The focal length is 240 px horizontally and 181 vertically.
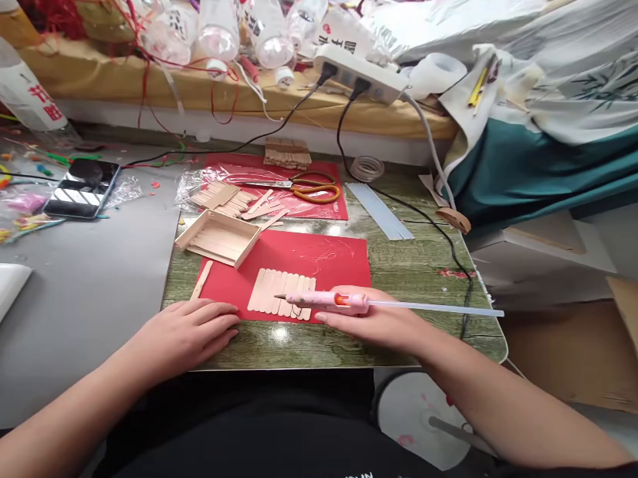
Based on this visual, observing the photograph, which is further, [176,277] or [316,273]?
[316,273]

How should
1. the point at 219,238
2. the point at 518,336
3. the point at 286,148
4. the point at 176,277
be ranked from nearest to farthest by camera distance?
the point at 176,277
the point at 219,238
the point at 286,148
the point at 518,336

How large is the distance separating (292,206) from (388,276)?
255 mm

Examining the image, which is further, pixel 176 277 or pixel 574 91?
pixel 574 91

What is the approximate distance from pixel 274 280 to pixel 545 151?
2.193ft

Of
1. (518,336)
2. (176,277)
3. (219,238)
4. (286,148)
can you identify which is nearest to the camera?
(176,277)

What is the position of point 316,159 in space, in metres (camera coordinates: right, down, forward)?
(-0.011, -0.248, 0.595)

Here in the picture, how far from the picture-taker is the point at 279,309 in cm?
36.8

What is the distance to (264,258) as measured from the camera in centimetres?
40.8

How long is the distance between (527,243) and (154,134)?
97.9 centimetres

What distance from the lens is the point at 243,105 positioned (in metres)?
0.420

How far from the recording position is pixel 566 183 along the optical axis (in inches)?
24.01

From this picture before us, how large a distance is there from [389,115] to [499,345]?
22.69 inches

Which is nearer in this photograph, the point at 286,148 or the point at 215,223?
the point at 215,223

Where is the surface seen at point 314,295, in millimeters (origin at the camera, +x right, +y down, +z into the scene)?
(-7, 93, 294)

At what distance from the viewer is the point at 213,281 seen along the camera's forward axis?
360 millimetres

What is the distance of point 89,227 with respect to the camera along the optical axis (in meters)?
0.349

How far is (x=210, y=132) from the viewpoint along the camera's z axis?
52.6 cm

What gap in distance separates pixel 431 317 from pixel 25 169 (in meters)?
0.788

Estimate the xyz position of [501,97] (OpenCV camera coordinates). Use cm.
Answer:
(36.8, -38.5, 59.0)

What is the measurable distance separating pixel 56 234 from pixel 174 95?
0.355m

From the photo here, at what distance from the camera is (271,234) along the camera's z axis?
17.45 inches

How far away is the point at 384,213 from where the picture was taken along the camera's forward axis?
0.556 meters
